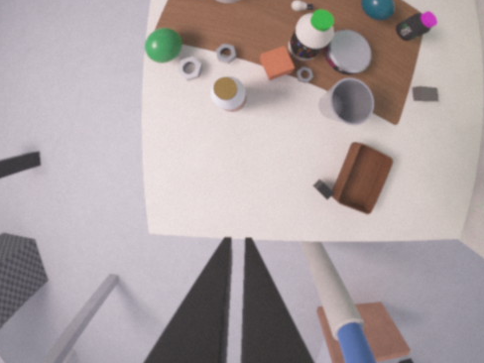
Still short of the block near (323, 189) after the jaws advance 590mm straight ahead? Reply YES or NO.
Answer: NO
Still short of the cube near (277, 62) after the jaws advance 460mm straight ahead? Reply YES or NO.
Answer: NO
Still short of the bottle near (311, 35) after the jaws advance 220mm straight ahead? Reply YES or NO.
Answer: YES
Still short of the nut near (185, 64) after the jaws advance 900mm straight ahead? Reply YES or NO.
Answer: NO
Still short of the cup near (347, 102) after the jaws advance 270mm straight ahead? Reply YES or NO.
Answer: YES
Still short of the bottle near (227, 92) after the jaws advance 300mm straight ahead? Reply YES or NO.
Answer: NO
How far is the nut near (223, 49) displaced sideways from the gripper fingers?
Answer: left: 46mm
